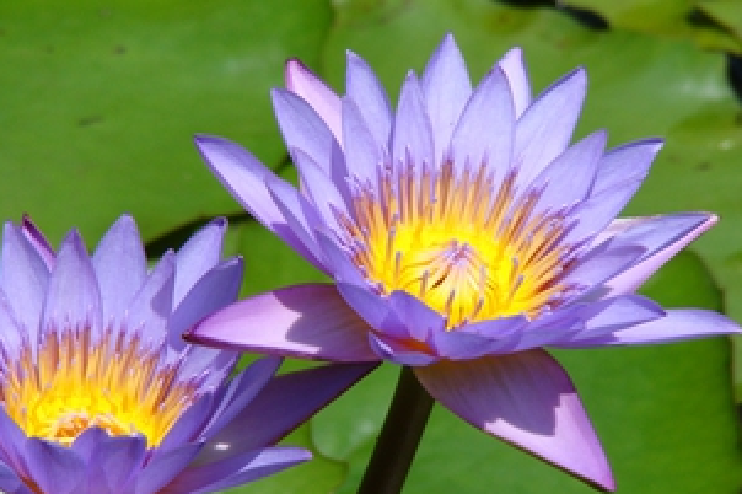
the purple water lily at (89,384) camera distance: 41.5cm
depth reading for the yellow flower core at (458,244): 42.0cm
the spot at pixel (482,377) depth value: 38.7cm
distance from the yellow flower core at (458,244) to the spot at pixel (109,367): 8.3cm
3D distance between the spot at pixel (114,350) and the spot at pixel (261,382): 4.4cm
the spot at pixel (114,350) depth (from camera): 41.2cm
